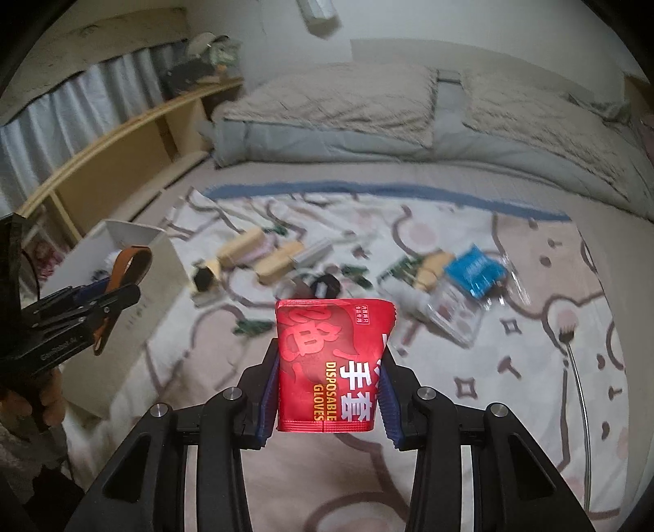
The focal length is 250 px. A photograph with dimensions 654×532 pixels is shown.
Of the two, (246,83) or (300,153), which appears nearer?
(300,153)

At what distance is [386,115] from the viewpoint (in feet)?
1.979

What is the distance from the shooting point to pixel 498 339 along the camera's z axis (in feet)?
0.822

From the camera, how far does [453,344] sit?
26.1cm

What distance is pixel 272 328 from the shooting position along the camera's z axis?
314mm

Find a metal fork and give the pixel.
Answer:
[572, 352]

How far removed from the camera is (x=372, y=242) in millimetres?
392

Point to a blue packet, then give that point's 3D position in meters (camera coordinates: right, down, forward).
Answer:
[474,273], at (0.186, -0.010, 0.285)

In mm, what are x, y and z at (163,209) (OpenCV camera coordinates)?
(-503, -217, 624)

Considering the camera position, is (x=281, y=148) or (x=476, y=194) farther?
(x=281, y=148)

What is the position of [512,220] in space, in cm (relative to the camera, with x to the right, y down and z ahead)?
(33.1, -10.9, 35.9)

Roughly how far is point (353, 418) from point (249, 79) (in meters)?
1.411

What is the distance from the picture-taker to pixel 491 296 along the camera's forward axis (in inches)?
11.23

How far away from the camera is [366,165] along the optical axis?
64.9 cm

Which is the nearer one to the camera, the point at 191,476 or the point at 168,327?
the point at 191,476

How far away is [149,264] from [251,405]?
18.6 cm

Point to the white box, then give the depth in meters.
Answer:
(160, 286), 0.337 meters

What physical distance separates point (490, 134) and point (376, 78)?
42.4 centimetres

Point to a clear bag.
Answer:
(454, 309)

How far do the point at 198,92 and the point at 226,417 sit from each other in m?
1.151

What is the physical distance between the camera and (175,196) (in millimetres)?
674
